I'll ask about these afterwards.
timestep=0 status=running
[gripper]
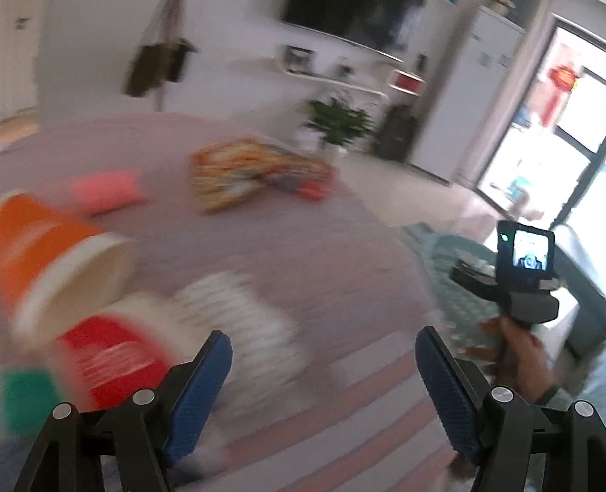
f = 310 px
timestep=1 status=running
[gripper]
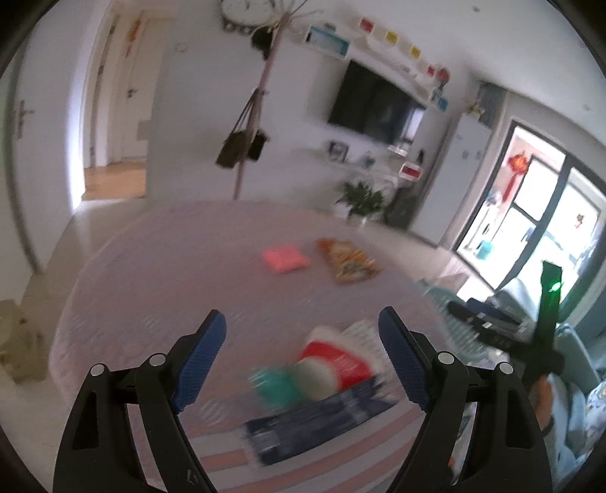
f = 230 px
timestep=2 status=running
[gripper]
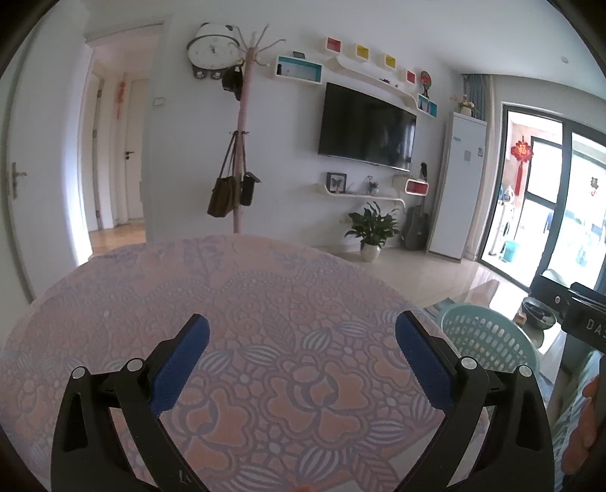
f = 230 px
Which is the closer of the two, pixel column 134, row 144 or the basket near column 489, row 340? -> the basket near column 489, row 340
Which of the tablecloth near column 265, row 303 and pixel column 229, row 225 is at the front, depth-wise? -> the tablecloth near column 265, row 303
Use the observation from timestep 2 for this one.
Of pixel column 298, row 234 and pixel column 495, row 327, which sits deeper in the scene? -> pixel column 298, row 234
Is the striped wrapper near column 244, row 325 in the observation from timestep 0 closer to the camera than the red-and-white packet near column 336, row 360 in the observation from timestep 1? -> yes
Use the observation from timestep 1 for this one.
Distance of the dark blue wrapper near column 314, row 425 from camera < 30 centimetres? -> yes
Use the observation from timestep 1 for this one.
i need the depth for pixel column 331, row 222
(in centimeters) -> 50.3 centimetres
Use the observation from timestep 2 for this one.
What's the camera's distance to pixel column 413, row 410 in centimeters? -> 14.2 centimetres
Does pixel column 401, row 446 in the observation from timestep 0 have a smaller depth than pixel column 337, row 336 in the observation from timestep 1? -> yes
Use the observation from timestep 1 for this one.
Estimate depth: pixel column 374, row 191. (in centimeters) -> 235.1 centimetres
